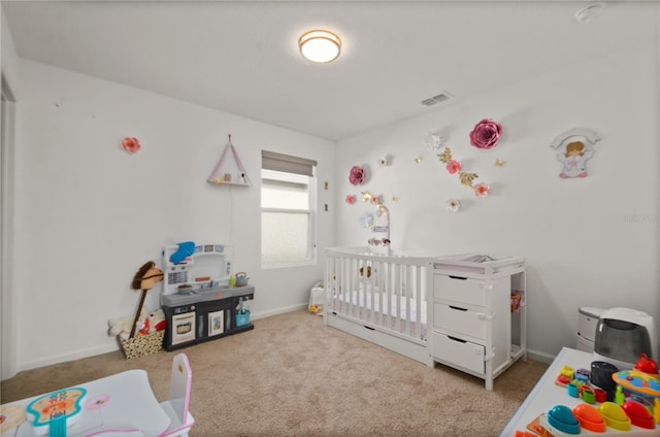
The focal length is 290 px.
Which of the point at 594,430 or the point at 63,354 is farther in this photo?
the point at 63,354

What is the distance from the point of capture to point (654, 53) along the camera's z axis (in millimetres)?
1939

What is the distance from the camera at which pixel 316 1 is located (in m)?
1.62

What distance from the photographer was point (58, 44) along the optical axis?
2027 mm

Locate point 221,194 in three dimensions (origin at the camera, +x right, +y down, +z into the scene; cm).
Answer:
(-118, -26, 317)

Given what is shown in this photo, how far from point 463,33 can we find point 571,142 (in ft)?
3.95

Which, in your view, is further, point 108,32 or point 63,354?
point 63,354

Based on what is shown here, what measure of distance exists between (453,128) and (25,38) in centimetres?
343

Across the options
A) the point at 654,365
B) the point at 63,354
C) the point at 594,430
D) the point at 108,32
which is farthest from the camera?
the point at 63,354

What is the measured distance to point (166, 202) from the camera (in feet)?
9.24

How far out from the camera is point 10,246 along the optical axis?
2.08 meters

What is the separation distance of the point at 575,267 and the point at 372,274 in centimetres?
154

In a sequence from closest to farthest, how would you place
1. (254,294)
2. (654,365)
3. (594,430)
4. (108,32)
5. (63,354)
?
(594,430)
(654,365)
(108,32)
(63,354)
(254,294)

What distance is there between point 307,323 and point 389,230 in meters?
1.41

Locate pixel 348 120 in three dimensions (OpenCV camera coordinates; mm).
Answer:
(211, -1150, 3416)

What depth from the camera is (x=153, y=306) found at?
2721mm

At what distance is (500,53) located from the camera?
2.09 m

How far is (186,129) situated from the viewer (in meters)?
2.94

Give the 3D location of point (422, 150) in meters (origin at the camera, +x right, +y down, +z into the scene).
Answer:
(1.00, -0.73, 3.18)

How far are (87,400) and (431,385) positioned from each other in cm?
185

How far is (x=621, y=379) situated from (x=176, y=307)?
2907 millimetres

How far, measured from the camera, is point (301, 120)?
3.42 metres

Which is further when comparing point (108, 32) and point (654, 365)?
point (108, 32)
